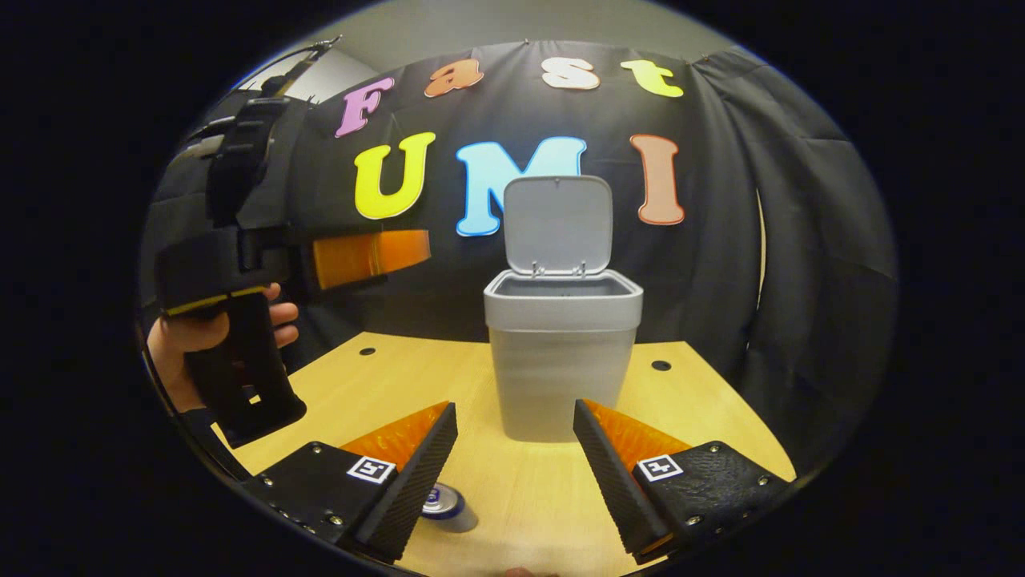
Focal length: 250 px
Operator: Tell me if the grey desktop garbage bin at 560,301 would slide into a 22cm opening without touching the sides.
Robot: yes
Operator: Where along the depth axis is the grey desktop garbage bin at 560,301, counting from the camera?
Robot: 25.7cm
